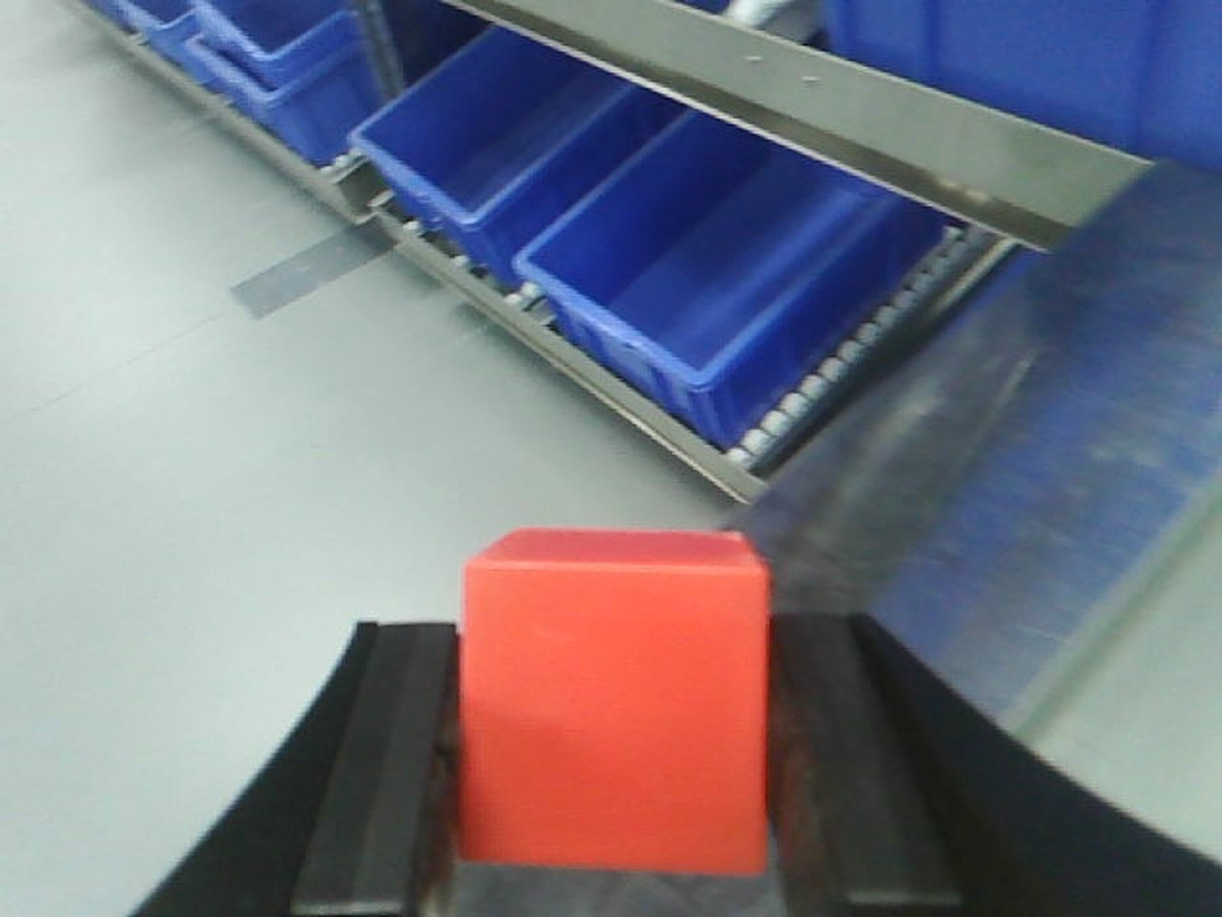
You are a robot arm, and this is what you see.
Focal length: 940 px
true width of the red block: 3.4 centimeters
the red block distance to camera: 10.6 centimeters
